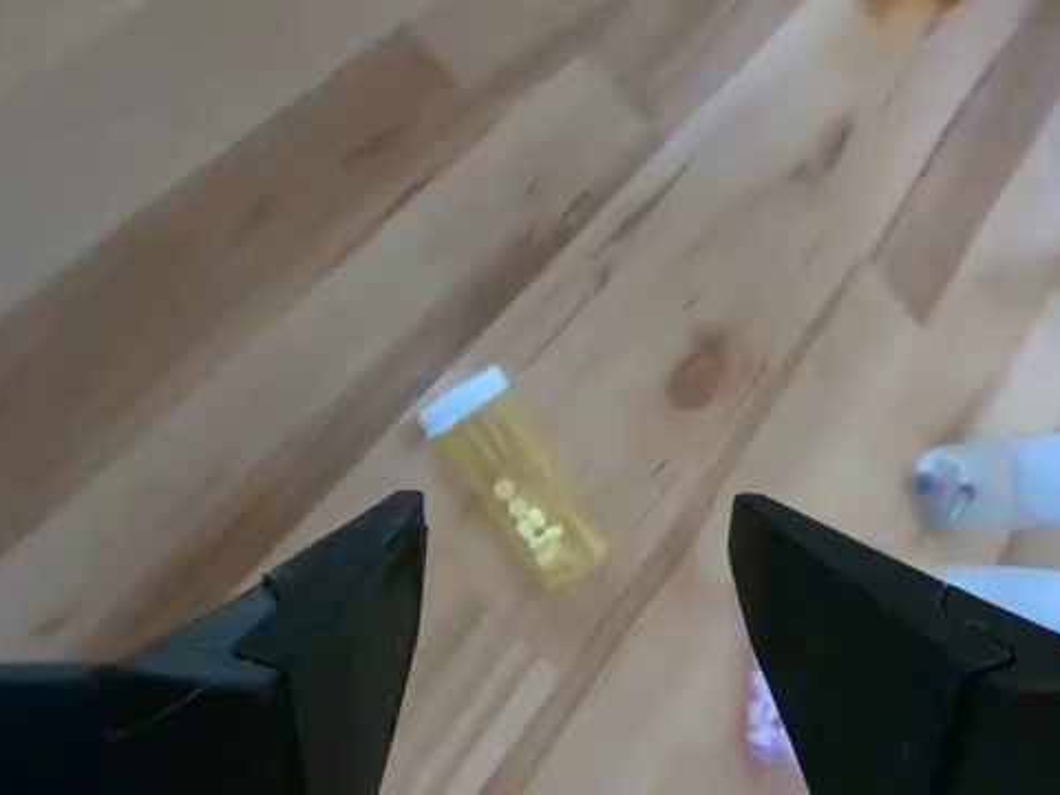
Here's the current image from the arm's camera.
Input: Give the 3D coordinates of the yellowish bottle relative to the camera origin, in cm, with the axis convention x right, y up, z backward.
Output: [-1.4, -0.9, -21.9]
